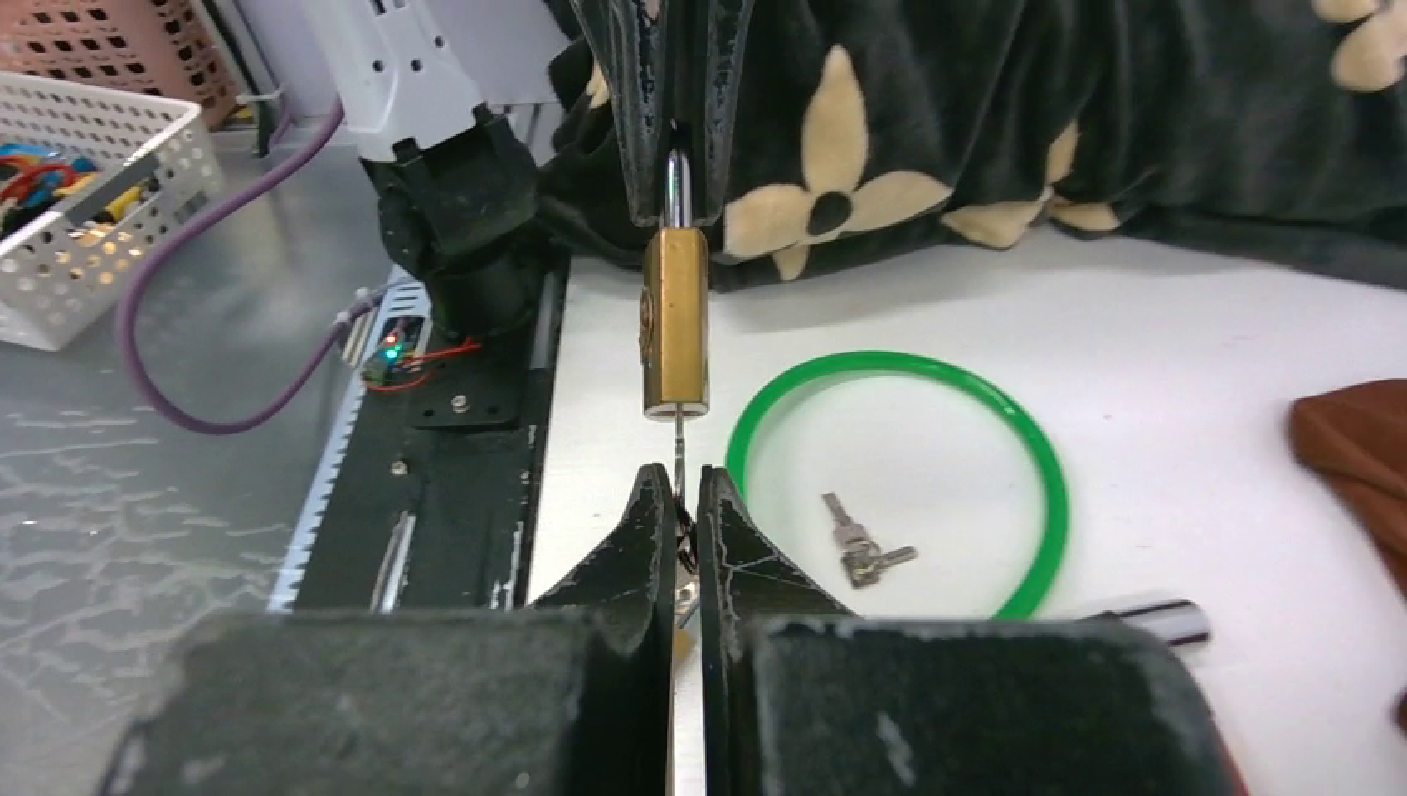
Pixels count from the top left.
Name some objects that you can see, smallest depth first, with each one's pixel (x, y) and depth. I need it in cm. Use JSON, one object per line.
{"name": "silver metal cylinder", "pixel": [677, 198], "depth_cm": 13.3}
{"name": "brown cloth", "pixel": [1354, 438], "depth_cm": 39.9}
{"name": "black floral blanket", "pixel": [868, 131], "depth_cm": 42.5}
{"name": "white plastic basket", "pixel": [58, 276], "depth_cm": 48.0}

